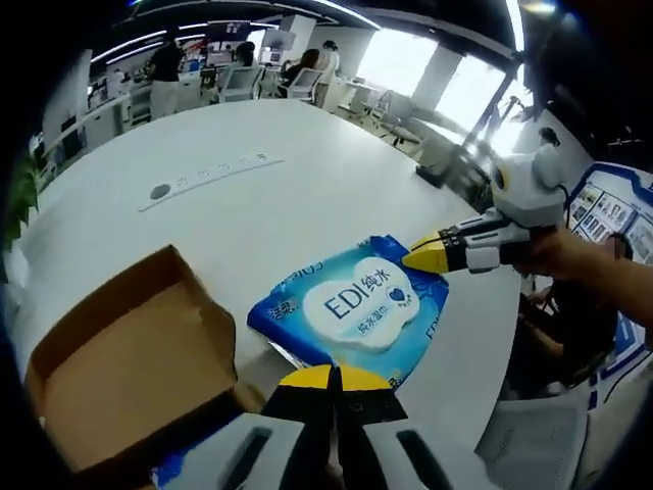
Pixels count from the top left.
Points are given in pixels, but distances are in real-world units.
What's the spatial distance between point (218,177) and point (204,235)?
14.1 centimetres
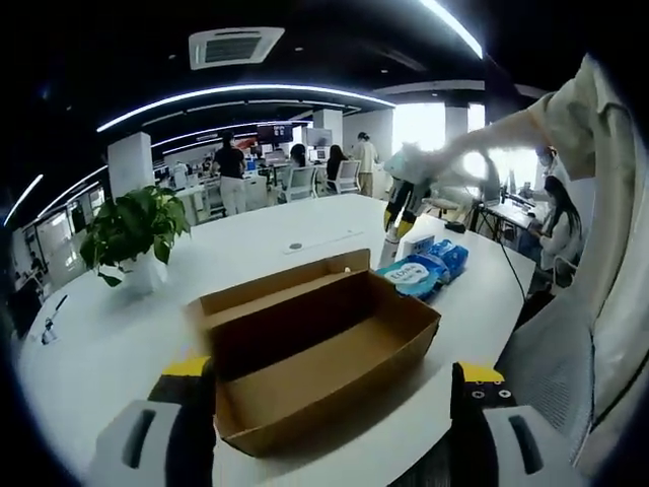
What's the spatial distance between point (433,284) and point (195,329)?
42.6 centimetres
